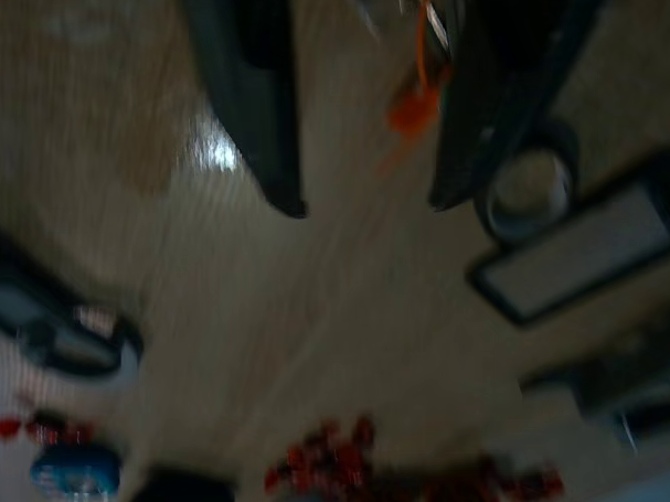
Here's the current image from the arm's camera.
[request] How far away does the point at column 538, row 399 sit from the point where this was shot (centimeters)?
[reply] 37.5
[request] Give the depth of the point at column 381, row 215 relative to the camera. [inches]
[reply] 9.1
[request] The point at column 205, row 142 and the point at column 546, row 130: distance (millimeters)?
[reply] 152
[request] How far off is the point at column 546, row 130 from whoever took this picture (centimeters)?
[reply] 19.4
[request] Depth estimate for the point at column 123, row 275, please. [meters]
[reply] 0.255
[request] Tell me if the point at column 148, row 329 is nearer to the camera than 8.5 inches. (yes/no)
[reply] no
